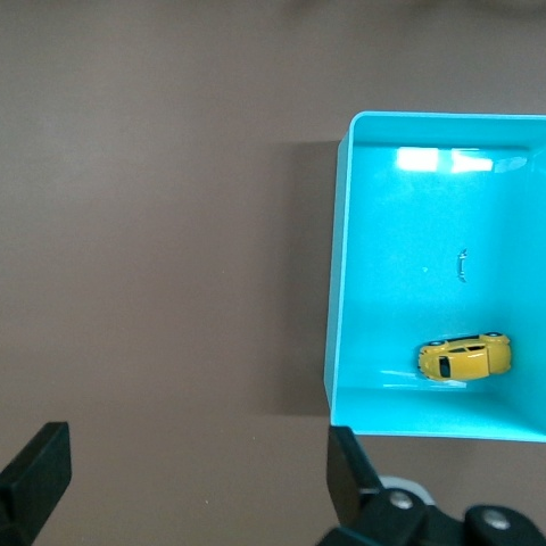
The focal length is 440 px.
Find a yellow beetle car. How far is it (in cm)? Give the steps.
Location: (472, 357)
Opposite edges: (461, 338), (468, 379)
Size in the image = sqrt((468 - 461)**2 + (379 - 338)**2) = 42 px
Physical size ~ 4.8 cm
Depth = focal length * physical size / size in the image = 440 * 4.8 / 42 = 50.3 cm
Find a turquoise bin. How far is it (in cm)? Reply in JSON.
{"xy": [437, 187], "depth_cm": 51.1}
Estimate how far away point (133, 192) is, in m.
0.526
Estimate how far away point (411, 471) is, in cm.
55.8
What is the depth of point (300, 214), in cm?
52.2
